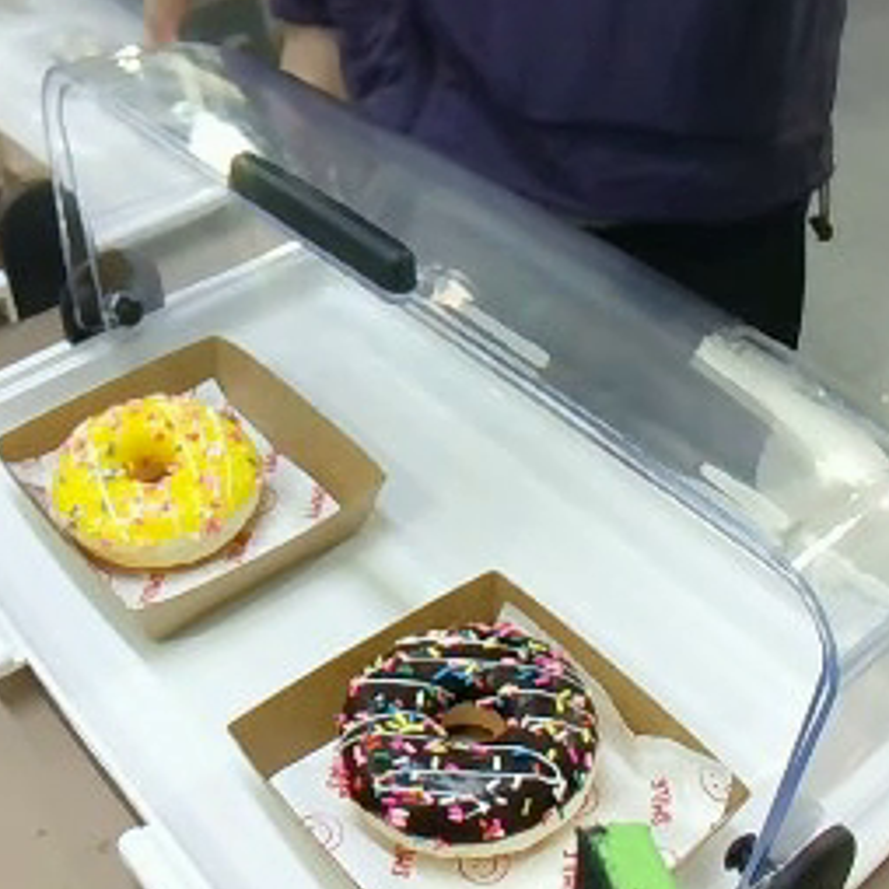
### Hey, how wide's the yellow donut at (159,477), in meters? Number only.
0.093

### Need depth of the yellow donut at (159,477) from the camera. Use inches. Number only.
22.4

